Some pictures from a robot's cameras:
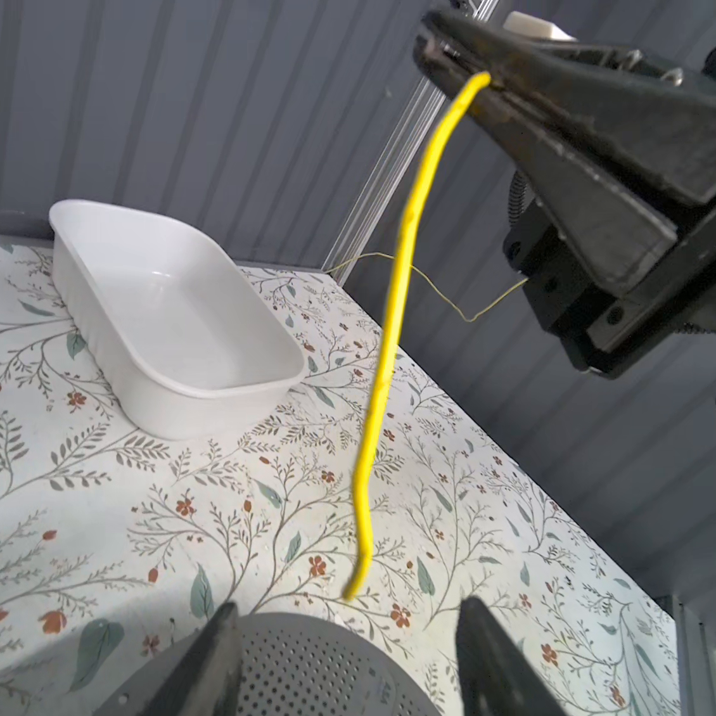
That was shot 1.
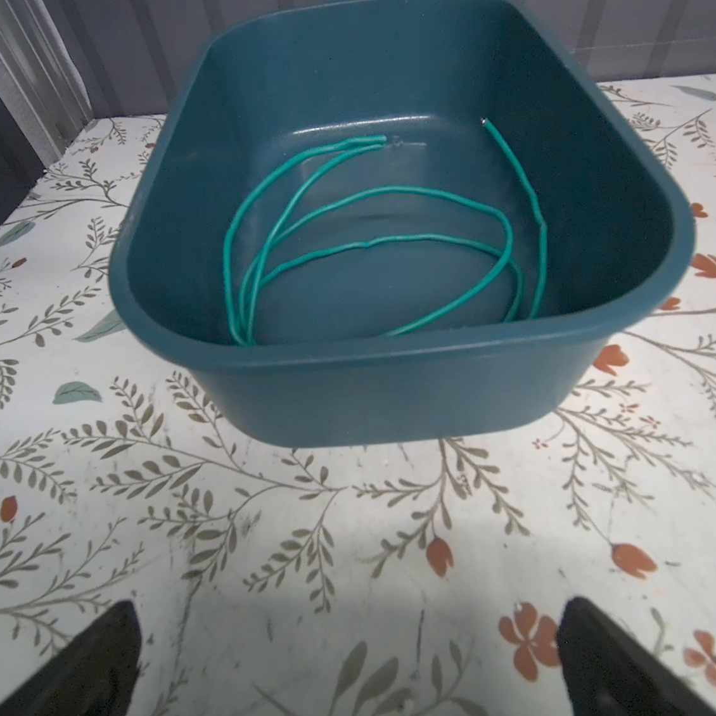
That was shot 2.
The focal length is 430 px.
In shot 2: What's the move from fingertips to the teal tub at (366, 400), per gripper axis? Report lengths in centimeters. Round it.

Head 1 cm right, 3 cm up and 4 cm forward.

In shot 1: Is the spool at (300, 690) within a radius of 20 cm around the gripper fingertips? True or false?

True.

